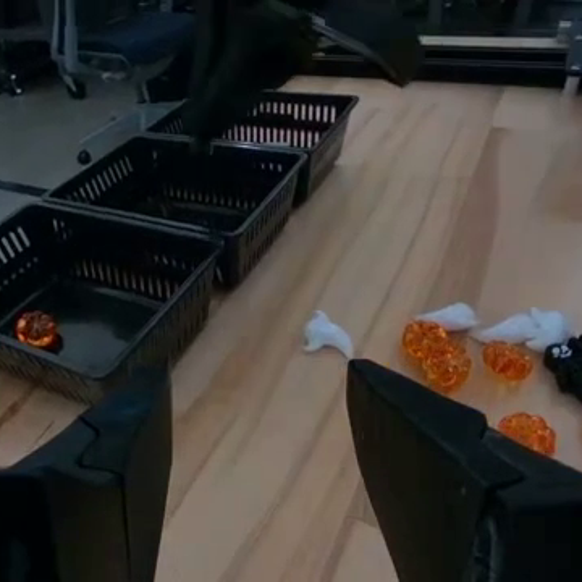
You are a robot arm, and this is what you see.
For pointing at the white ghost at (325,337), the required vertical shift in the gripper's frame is down.
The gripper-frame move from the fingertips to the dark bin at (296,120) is 4.0 centimeters to the right, 4.3 centimeters up and 38.8 centimeters forward.
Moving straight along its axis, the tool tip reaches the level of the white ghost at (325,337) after 16.6 centimeters.
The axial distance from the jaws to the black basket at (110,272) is 23.5 centimeters.
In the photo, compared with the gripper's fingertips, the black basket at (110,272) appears higher.
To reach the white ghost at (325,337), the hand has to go right.
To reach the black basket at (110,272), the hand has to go left.
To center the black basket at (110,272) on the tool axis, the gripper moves 9.5 centimeters to the left and 4.9 centimeters down.
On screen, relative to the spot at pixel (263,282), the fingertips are lower.
